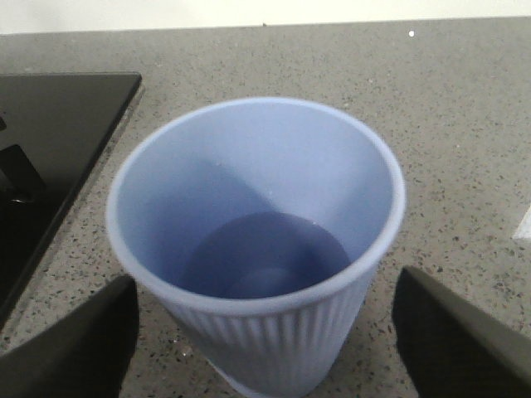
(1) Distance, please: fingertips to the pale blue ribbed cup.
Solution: 6.4 centimetres
